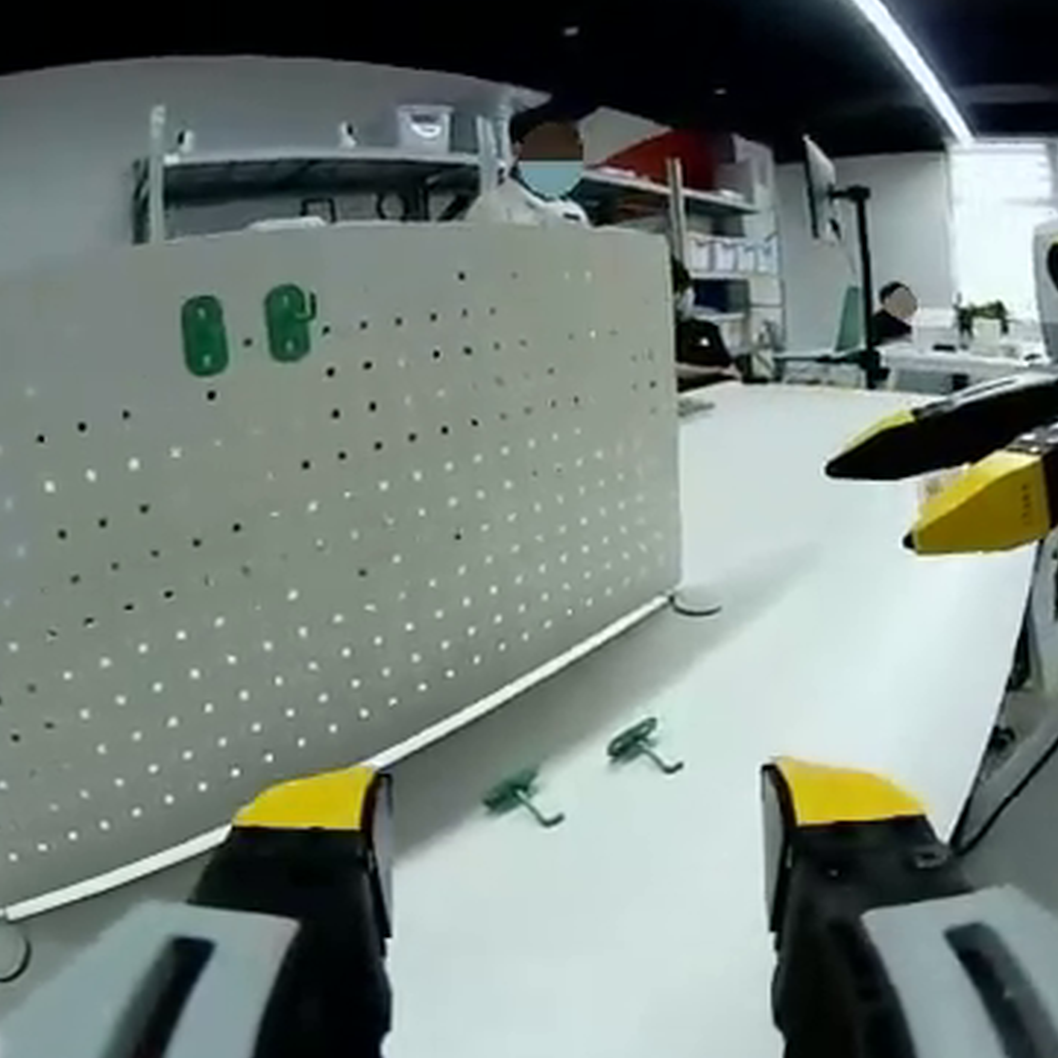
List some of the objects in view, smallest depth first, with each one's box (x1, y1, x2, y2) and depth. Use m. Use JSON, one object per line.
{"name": "green plastic hook", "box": [182, 293, 229, 378], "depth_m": 0.285}
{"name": "green plastic hook", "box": [264, 284, 317, 363], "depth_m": 0.320}
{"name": "green plastic hook", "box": [484, 768, 566, 829], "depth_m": 0.370}
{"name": "green plastic hook", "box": [607, 718, 683, 774], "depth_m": 0.412}
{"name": "black monitor", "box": [803, 138, 841, 243], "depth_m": 1.856}
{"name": "white metal shelf", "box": [135, 147, 759, 237], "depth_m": 1.959}

